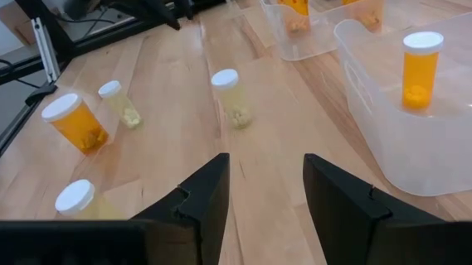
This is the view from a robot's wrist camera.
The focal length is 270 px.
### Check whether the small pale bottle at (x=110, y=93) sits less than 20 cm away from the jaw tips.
No.

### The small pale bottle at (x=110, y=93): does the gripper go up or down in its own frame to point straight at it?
Down.

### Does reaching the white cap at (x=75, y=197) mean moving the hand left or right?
Left.

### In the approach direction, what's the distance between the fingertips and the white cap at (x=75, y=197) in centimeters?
6.4 cm.

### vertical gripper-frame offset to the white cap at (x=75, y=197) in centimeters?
Down: 6.6 cm.

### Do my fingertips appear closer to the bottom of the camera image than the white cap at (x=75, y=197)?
No.

